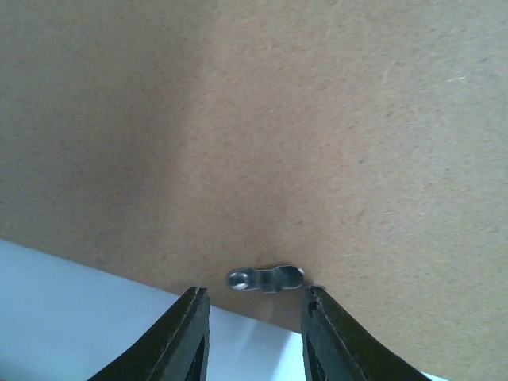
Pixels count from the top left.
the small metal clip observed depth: 98 millimetres
